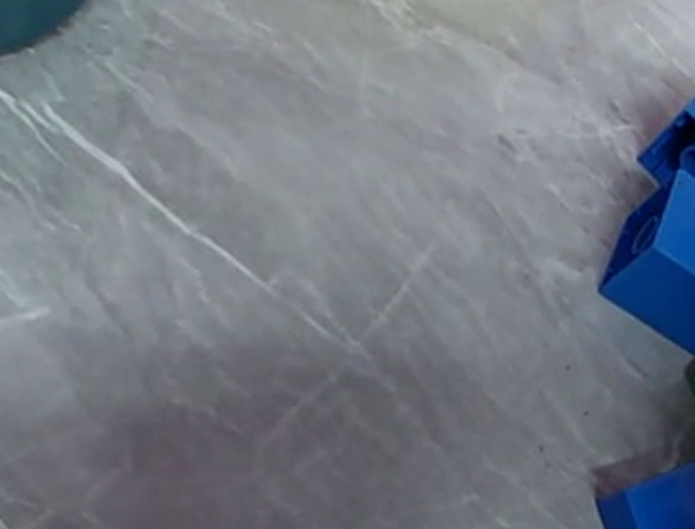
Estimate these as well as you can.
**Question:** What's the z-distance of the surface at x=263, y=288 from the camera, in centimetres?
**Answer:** Roughly 20.6 cm from the viewpoint.

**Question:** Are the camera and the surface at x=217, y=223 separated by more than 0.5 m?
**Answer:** no

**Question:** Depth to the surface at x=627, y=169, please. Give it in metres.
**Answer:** The depth is 0.254 m.

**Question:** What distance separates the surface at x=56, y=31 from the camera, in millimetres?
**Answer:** The surface at x=56, y=31 sits about 223 mm away.

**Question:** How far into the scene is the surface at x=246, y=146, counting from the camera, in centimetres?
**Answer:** I'd estimate 22.2 cm.

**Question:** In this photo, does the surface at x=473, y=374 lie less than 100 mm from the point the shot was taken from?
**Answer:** no

